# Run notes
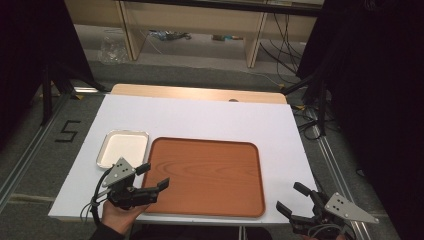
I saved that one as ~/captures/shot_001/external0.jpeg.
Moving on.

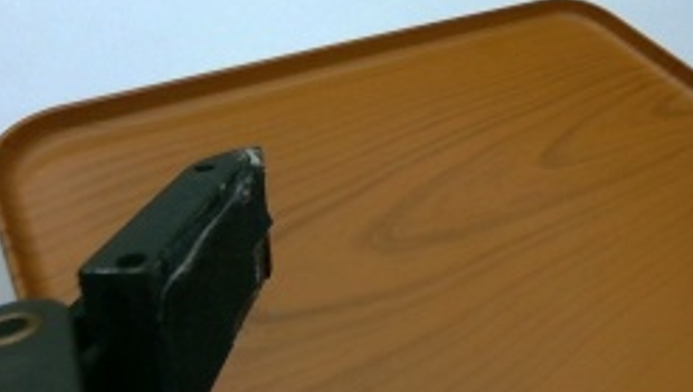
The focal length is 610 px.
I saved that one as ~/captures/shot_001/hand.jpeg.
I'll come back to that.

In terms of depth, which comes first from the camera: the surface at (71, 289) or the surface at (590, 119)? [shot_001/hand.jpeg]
the surface at (71, 289)
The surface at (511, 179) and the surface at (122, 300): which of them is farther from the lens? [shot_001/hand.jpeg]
the surface at (511, 179)
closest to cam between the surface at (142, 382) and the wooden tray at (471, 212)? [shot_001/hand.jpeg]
the surface at (142, 382)
